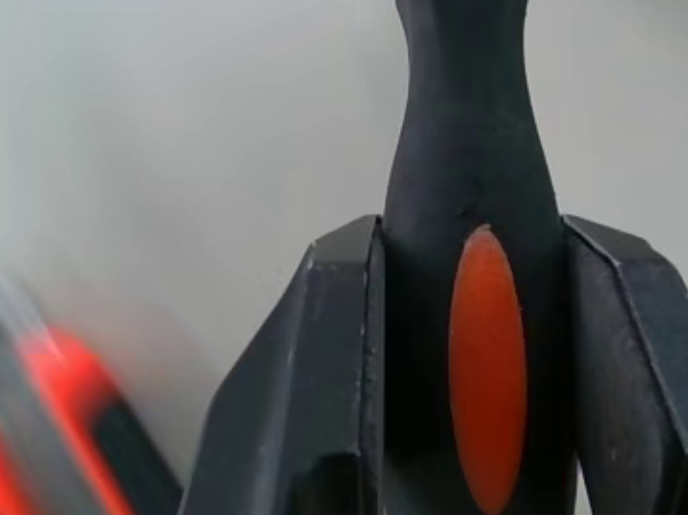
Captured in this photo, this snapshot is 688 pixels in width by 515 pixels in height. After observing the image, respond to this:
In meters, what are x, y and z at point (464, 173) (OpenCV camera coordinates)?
(0.013, -0.009, 0.079)

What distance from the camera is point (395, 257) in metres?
0.081

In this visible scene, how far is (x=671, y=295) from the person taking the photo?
6.9 centimetres

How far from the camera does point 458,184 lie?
7.9 centimetres

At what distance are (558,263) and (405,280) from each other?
0.016m

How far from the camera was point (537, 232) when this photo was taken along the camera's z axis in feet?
0.259

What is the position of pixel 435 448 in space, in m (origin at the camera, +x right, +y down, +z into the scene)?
(0.009, 0.019, 0.079)

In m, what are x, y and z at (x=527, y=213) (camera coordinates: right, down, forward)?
(0.019, -0.005, 0.079)

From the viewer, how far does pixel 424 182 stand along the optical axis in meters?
0.081

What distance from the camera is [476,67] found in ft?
0.272

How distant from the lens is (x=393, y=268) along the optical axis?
3.19 inches

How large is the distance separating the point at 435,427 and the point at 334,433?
0.021 meters

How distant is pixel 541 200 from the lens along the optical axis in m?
0.080

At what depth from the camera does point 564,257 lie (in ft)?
0.267

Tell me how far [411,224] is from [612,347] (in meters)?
0.024
